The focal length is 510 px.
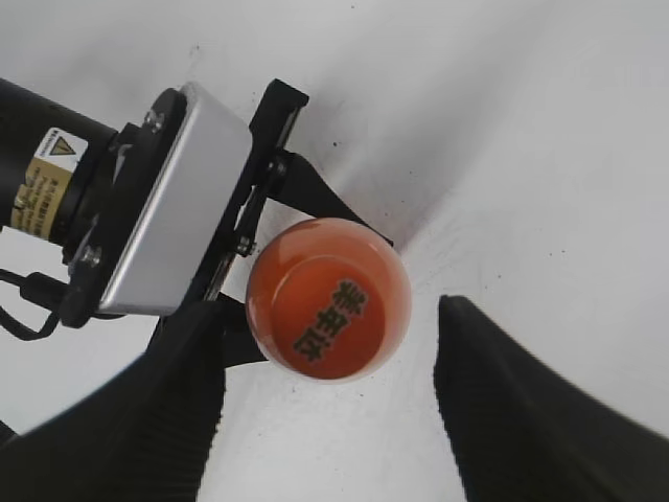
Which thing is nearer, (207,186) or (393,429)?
(207,186)

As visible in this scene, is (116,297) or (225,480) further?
(225,480)

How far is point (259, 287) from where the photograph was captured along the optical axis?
16.9 centimetres

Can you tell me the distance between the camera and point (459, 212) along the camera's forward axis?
0.364 m

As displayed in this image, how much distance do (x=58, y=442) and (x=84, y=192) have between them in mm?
158

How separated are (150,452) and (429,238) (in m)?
0.304

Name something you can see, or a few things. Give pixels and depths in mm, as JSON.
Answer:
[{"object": "cap", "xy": [329, 314], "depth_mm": 142}]

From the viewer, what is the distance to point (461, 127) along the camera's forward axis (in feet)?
1.198

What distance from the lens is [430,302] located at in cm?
36.2

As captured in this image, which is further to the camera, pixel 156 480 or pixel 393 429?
pixel 393 429

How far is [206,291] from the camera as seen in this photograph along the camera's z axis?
0.211 m

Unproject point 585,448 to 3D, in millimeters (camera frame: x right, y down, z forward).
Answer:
(31, 27, 65)

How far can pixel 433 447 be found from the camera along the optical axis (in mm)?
360

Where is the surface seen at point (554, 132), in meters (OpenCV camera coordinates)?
(0.154, -0.070, 0.365)

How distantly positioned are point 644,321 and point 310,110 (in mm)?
277

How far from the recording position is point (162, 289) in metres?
0.165

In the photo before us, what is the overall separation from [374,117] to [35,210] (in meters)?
0.231

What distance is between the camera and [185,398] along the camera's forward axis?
0.092 meters
